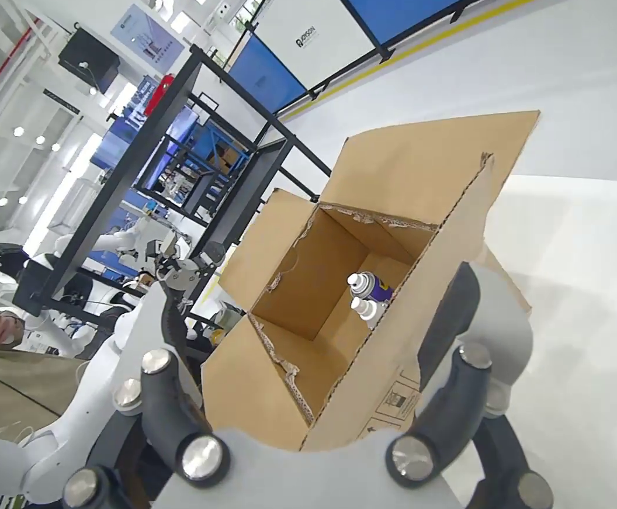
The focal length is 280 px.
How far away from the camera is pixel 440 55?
6.408 ft

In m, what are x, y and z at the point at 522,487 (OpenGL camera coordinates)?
(0.050, -0.055, -0.061)

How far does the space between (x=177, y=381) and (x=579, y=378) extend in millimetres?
353

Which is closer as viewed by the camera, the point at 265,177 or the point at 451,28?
the point at 265,177

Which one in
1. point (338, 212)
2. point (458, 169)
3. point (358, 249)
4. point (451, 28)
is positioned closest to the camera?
point (458, 169)

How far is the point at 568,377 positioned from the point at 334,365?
0.315 meters

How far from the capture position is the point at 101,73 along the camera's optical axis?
2974 mm

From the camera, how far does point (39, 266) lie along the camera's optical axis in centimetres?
117.1

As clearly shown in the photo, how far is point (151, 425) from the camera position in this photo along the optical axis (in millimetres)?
67

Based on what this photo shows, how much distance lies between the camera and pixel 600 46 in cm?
100.2

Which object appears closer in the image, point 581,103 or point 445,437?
point 445,437

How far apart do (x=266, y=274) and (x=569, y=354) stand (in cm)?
41.9

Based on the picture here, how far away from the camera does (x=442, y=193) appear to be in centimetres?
27.3

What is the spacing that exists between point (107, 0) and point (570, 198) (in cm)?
414.8

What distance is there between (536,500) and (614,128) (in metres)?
1.346

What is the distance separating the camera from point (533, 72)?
122.5cm

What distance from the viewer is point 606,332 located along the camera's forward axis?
248mm

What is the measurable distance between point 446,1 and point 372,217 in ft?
8.422

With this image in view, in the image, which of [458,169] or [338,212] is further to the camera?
[338,212]

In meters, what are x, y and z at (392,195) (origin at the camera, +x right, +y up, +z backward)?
(0.097, 0.066, -0.333)

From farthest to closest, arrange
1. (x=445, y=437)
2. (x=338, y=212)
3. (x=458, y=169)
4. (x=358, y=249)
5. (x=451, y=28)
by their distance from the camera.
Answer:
1. (x=451, y=28)
2. (x=358, y=249)
3. (x=338, y=212)
4. (x=458, y=169)
5. (x=445, y=437)

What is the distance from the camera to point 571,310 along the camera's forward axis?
27.9cm

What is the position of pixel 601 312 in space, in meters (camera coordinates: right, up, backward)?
(0.293, -0.060, -0.257)
